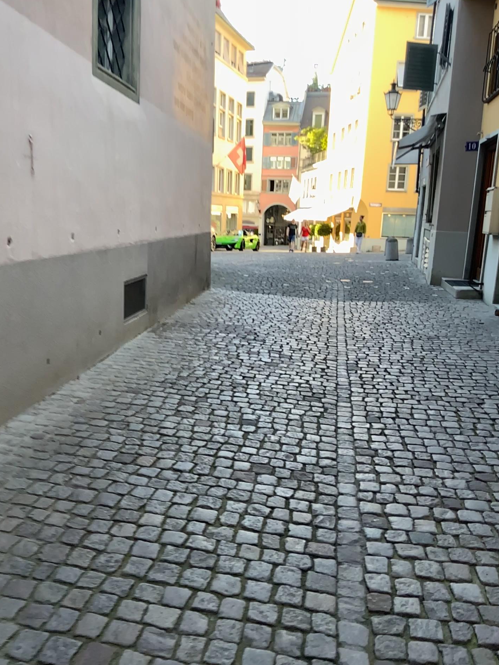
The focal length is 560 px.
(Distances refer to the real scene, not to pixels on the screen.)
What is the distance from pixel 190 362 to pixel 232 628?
2940 millimetres

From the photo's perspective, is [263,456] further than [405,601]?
Yes

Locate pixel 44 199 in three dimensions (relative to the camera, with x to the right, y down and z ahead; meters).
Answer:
(-1.21, -0.79, 3.29)

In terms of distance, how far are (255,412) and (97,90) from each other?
2.67 metres

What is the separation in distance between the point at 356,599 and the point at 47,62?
3.20 metres

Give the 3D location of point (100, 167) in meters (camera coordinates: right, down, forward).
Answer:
(-1.13, -1.25, 4.23)

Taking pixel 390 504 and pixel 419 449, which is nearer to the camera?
pixel 390 504

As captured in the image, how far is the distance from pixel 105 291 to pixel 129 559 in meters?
2.96

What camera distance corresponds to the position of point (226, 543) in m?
2.11

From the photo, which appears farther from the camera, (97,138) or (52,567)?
(97,138)

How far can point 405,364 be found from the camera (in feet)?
15.6

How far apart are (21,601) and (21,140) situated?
89.6 inches

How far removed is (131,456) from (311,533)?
3.29ft

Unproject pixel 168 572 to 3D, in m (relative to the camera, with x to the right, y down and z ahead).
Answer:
(-0.28, 0.82, 1.92)

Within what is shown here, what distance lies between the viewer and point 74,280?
387 cm

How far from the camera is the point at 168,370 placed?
427 centimetres

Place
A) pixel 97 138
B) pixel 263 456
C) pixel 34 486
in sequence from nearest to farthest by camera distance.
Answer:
pixel 34 486 < pixel 263 456 < pixel 97 138

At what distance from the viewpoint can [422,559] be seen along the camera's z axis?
2078 mm

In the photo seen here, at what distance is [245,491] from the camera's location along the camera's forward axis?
2.53 metres

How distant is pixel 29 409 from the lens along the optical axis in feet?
10.8

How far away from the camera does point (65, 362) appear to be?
12.4 ft

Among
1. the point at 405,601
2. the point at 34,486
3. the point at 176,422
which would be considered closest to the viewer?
the point at 405,601

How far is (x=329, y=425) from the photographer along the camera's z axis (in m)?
3.40
